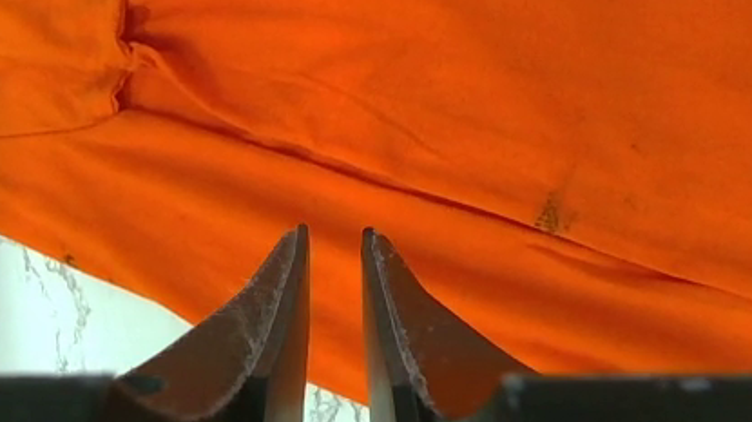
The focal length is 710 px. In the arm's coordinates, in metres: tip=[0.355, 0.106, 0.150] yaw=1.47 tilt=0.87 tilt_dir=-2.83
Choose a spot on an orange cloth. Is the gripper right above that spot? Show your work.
Orange cloth: pixel (638, 149)
Going straight down, the gripper lands at: (487, 175)
Offset right in the image ≈ 0.052 m
Offset up in the image ≈ 0.011 m
Image right, in the arm's axes = (cos(yaw), sin(yaw)) = (cos(1.47), sin(1.47)) = (0.101, 0.995)
Image up, in the arm's axes = (-sin(yaw), cos(yaw)) = (-0.995, 0.101)
Move = offset right * image right + offset up * image up = 0.052 * (0.101, 0.995) + 0.011 * (-0.995, 0.101) = (-0.006, 0.053) m
Target = tip + move = (0.355, 0.106) + (-0.006, 0.053) = (0.349, 0.159) m
Length of the move = sqrt((-0.006)^2 + 0.053^2) = 0.053 m
Lined up (within 0.02 m)? 0.053 >= 0.02, so no
